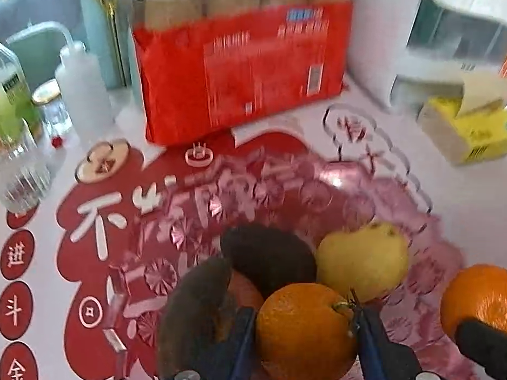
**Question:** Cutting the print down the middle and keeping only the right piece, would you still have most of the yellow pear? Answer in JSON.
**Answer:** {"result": "yes"}

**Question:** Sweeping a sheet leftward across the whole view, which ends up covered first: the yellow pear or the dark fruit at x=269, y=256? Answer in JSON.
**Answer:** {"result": "the yellow pear"}

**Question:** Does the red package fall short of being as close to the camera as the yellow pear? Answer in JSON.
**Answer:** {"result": "yes"}

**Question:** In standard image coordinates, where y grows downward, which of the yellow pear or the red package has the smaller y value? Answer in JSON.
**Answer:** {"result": "the red package"}

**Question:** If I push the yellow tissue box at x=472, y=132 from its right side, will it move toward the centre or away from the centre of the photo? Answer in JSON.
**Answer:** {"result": "toward the centre"}

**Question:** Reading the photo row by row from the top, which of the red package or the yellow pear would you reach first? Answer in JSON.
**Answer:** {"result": "the red package"}

